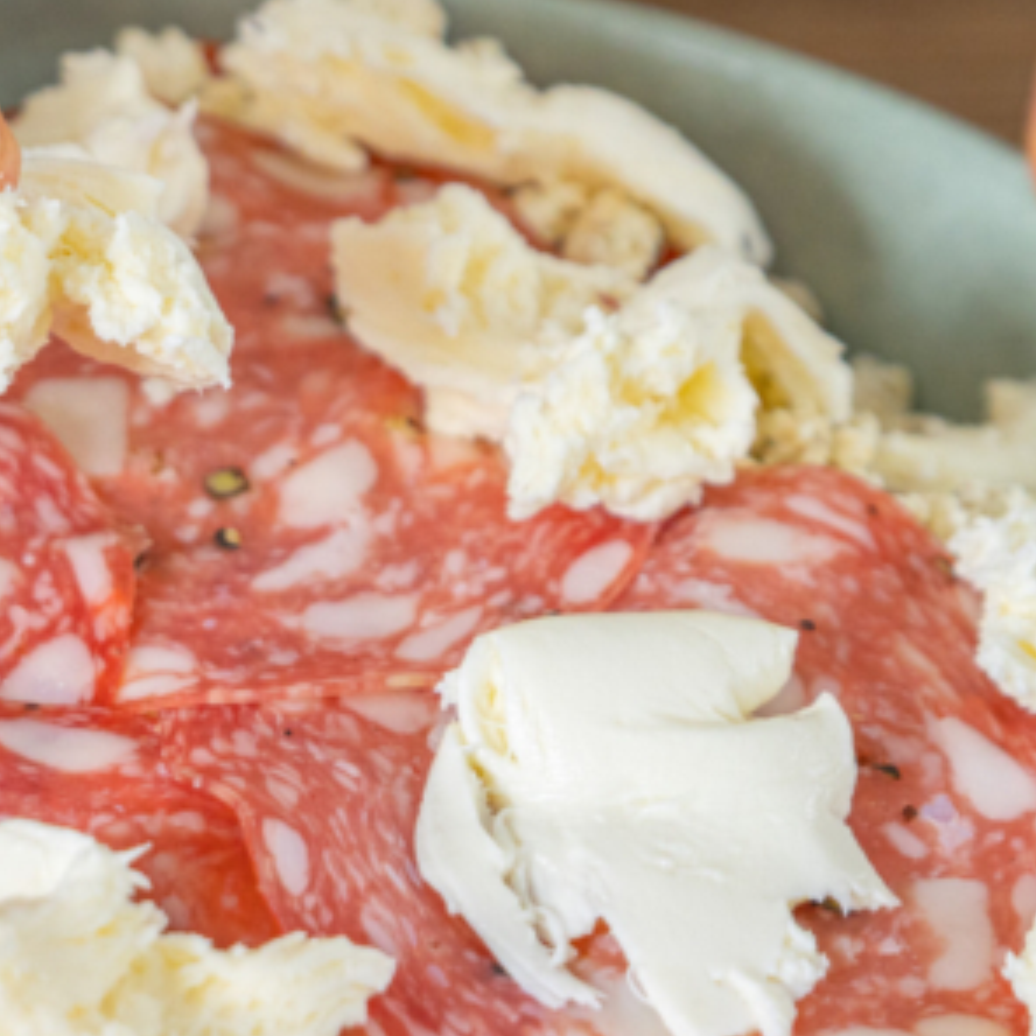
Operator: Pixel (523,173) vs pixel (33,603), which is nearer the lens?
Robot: pixel (33,603)
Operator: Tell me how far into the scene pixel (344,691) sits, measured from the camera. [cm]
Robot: 21.6
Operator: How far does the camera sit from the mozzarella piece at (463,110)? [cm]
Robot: 28.0
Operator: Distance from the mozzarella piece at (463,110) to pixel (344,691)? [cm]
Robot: 8.6
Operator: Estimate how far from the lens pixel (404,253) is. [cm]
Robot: 25.8
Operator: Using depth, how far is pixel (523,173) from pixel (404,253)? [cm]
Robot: 3.0
